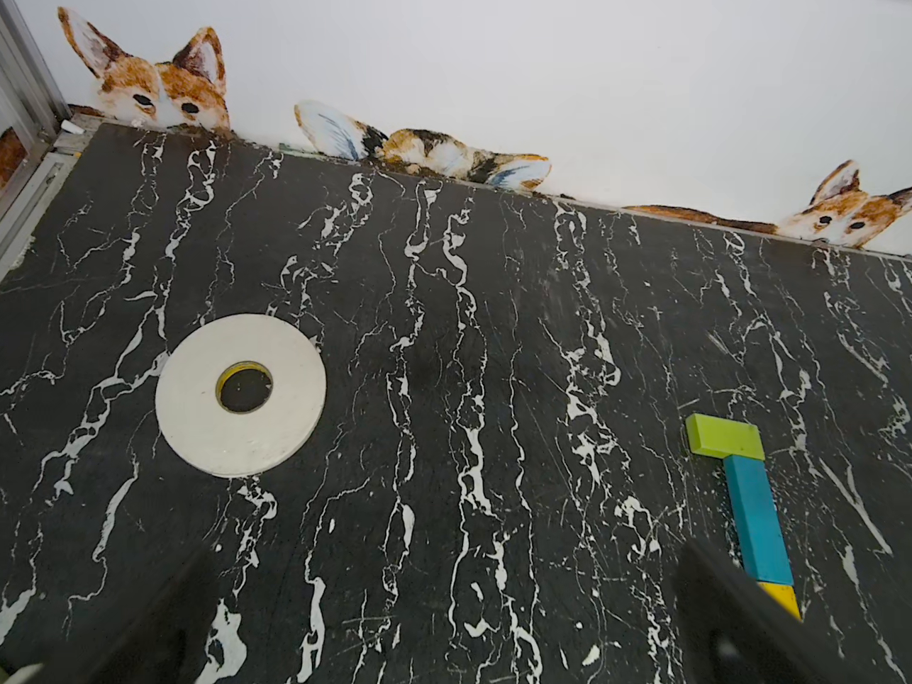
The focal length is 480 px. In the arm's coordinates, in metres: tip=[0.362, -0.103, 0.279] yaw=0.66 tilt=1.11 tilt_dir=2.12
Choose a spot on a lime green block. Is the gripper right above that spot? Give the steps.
Lime green block: pixel (720, 437)
Where the gripper would land: (359, 632)
Gap right in the picture ≈ 0.291 m
Gap up in the picture ≈ 0.132 m
Picture right, in the arm's axes = (cos(yaw), sin(yaw)) = (cos(0.66), sin(0.66)) = (0.790, 0.613)
Picture up, in the arm's axes = (-sin(yaw), cos(yaw)) = (-0.613, 0.790)
Move = gap right × picture right + gap up × picture up = 0.291 × (0.790, 0.613) + 0.132 × (-0.613, 0.790) = (0.149, 0.283) m
New position = tip + move = (0.362, -0.103) + (0.149, 0.283) = (0.511, 0.180) m
Length of the move = √(0.149² + 0.283²) = 0.320 m
Lined up (within 0.02 m)? 0.320 ≥ 0.02, so no
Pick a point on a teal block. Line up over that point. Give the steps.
Teal block: pixel (748, 481)
Where the gripper would land: (359, 632)
Gap right in the picture ≈ 0.305 m
Gap up in the picture ≈ 0.098 m
Picture right, in the arm's axes = (cos(yaw), sin(yaw)) = (cos(0.66), sin(0.66)) = (0.790, 0.613)
Picture up, in the arm's axes = (-sin(yaw), cos(yaw)) = (-0.613, 0.790)
Move = gap right × picture right + gap up × picture up = 0.305 × (0.790, 0.613) + 0.098 × (-0.613, 0.790) = (0.181, 0.264) m
New position = tip + move = (0.362, -0.103) + (0.181, 0.264) = (0.543, 0.161) m
Length of the move = √(0.181² + 0.264²) = 0.320 m
Lined up already (within 0.02 m)? 0.320 ≥ 0.02, so no
